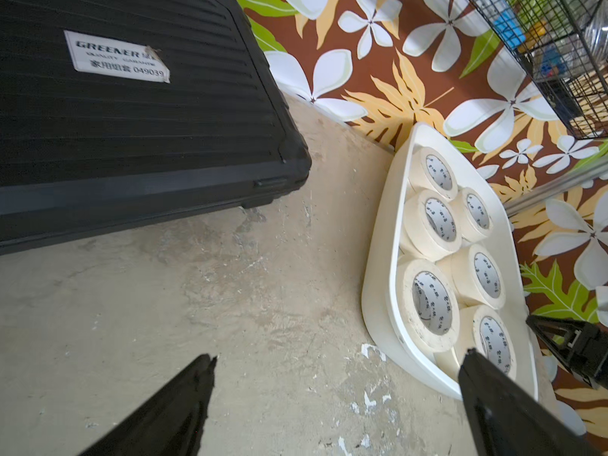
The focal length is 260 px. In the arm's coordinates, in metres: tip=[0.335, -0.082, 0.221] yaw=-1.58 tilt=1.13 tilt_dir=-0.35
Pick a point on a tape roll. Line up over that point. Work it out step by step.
Tape roll: pixel (425, 295)
Where the gripper would land: (216, 384)
Gap right in the image: about 0.266 m
Gap up in the image: about 0.111 m
Image right, in the arm's axes = (cos(yaw), sin(yaw)) = (cos(-1.58), sin(-1.58)) = (-0.009, -1.000)
Image up, in the arm's axes = (-sin(yaw), cos(yaw)) = (1.000, -0.009)
Move = gap right * image right + gap up * image up = 0.266 * (-0.009, -1.000) + 0.111 * (1.000, -0.009) = (0.109, -0.267) m
Goal = tip + move = (0.335, -0.082) + (0.109, -0.267) = (0.444, -0.349) m
Length of the move = sqrt(0.109^2 + (-0.267)^2) = 0.288 m
Lined up already (within 0.02 m)? 0.288 >= 0.02, so no
